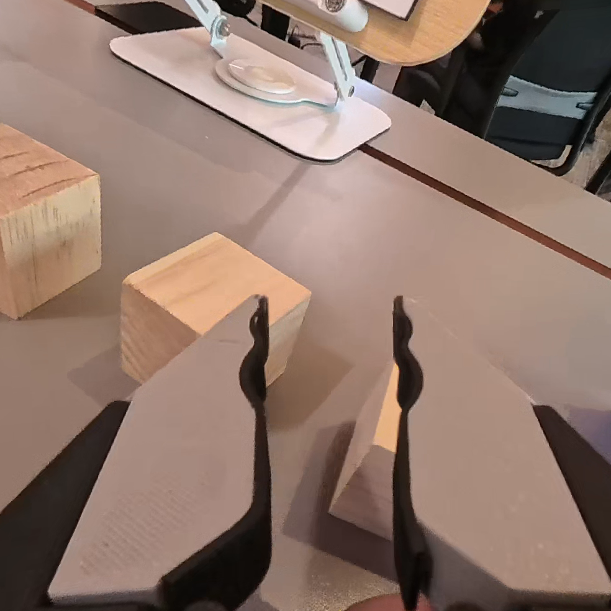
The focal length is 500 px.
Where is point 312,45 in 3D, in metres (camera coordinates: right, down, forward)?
(0.054, -1.410, 2.882)

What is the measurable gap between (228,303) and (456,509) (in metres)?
0.129

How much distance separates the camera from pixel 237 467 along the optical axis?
0.079 m

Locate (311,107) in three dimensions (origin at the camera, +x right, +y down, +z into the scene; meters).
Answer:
(0.008, -0.179, 0.477)

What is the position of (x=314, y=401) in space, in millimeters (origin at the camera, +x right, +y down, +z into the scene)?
(5, 45, 226)

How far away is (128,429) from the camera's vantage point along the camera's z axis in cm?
8.7

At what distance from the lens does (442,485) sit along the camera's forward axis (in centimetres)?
7.4

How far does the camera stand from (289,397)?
0.732 ft

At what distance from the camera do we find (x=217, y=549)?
0.065 metres

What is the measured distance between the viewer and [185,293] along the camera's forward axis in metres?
0.184

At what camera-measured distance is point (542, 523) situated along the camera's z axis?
6.7 cm

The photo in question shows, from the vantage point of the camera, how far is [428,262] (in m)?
0.340

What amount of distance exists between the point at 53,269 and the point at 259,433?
17.4cm

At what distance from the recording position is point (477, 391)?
3.69 inches
